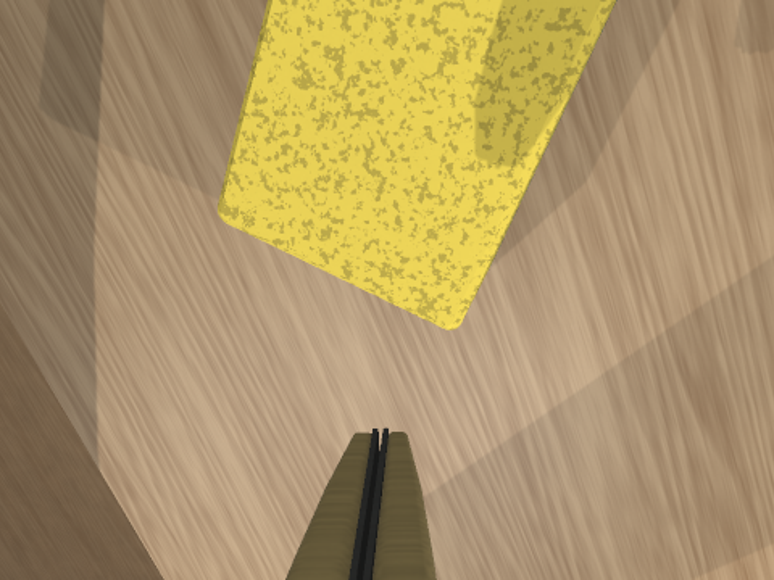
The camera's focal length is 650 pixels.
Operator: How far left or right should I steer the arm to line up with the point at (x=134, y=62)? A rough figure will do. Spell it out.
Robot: eight centimetres left
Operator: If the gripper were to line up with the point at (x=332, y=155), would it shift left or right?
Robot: left
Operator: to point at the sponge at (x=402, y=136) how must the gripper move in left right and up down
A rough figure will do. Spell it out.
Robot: zero centimetres right; four centimetres up
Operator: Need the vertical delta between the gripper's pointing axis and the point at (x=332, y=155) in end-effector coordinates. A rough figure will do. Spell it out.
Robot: four centimetres up
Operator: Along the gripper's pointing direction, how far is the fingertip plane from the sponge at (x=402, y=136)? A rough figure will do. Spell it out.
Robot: five centimetres
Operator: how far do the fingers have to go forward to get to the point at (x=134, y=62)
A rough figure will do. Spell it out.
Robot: eleven centimetres
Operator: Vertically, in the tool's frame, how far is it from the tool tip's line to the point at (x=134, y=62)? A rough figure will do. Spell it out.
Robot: six centimetres up
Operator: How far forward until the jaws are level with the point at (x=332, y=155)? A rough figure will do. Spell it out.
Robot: five centimetres
